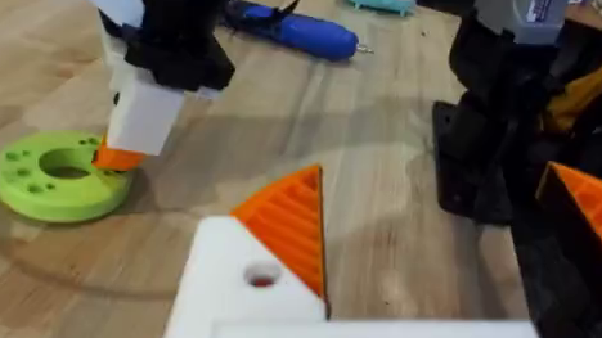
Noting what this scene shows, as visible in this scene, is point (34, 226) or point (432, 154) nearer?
point (34, 226)

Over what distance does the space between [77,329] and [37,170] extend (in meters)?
0.121

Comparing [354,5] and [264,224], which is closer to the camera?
[264,224]

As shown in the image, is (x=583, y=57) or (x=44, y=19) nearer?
(x=44, y=19)

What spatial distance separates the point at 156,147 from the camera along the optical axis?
307mm

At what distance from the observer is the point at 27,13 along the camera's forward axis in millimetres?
563

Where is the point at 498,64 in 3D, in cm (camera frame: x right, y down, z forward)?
(16.9, -8.9, 39.1)

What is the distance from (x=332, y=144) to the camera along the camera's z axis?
476mm

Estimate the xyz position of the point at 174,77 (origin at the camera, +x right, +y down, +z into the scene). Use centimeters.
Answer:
(-7.4, -5.4, 27.8)

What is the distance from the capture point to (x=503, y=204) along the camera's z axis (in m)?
0.436

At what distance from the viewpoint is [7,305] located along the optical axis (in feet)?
0.934

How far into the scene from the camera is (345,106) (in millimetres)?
541

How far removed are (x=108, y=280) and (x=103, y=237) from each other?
0.039 meters

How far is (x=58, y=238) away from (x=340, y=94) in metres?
0.343

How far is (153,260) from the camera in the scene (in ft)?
1.076

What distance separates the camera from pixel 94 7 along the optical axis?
609mm

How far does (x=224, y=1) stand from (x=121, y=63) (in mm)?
71

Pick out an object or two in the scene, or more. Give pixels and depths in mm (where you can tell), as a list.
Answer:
- green ring-shaped disc [59, 175]
- blue screwdriver [296, 34]: 604 mm
